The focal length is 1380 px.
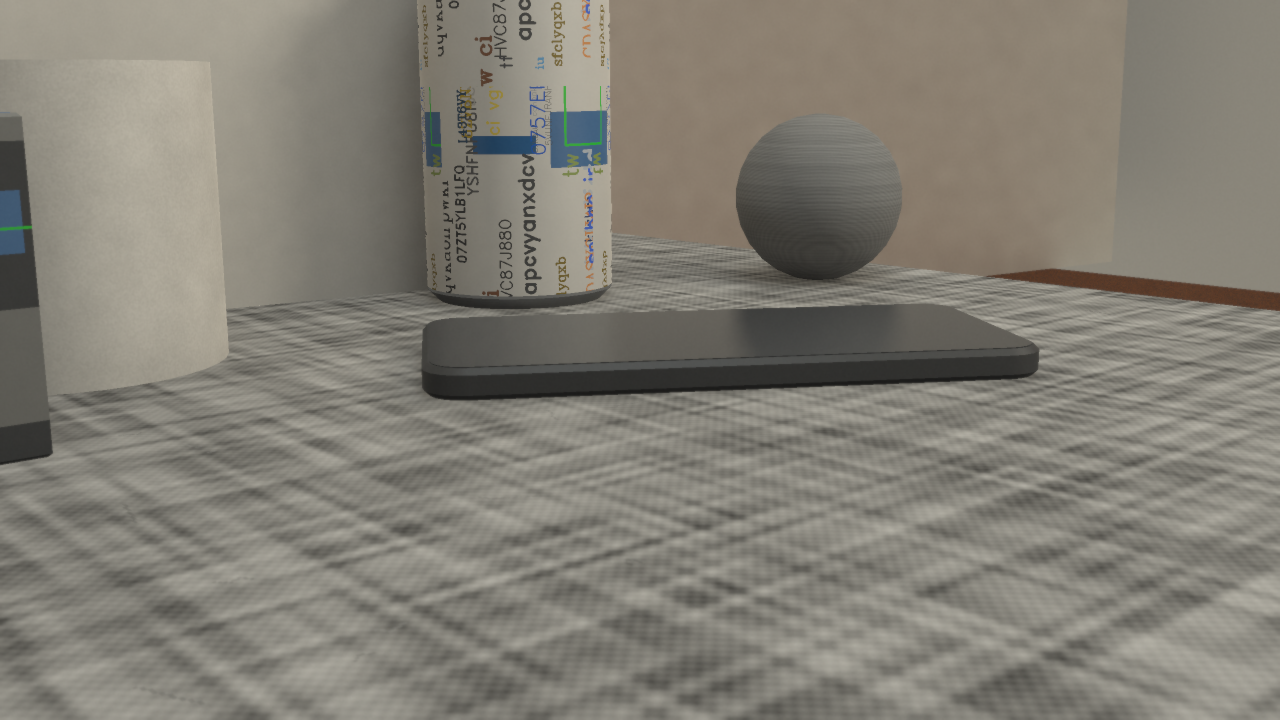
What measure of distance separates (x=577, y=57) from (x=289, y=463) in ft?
0.728

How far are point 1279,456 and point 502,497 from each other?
157 mm

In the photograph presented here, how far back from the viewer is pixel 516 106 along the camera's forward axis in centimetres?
45.3

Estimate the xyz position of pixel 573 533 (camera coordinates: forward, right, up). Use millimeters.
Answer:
(236, -11, -30)

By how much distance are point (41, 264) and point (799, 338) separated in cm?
19.2

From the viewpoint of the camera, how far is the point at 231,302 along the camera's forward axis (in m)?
0.476

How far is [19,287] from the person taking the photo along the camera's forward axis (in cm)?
27.7

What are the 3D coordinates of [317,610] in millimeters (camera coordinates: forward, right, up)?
(202, -47, -37)

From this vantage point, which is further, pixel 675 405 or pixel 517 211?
pixel 517 211

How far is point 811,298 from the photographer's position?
0.490 m

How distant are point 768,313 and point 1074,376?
9.2 centimetres

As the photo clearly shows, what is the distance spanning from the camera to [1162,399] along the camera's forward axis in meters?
0.332

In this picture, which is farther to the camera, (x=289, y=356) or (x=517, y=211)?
(x=517, y=211)

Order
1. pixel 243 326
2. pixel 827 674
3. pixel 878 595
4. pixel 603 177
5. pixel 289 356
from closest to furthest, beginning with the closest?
1. pixel 827 674
2. pixel 878 595
3. pixel 289 356
4. pixel 243 326
5. pixel 603 177

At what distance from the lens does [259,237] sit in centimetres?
47.8

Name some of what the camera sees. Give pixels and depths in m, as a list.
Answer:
- ball (819, 196): 0.499 m

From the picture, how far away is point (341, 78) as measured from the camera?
486 mm

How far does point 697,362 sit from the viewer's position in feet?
1.119
